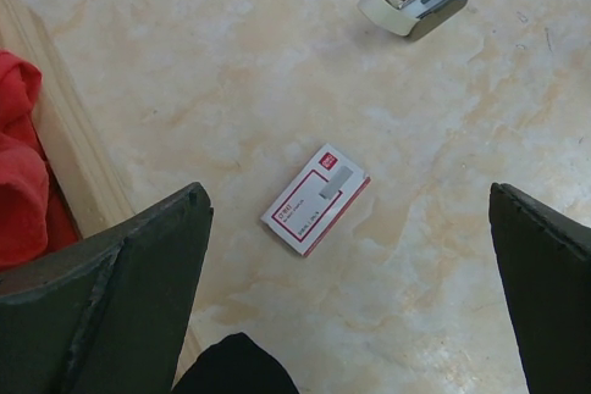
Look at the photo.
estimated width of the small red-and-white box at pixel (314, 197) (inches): 1.6
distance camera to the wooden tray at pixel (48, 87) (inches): 12.3
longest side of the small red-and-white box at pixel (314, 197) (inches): 2.7
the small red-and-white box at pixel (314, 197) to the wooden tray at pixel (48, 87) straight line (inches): 7.5
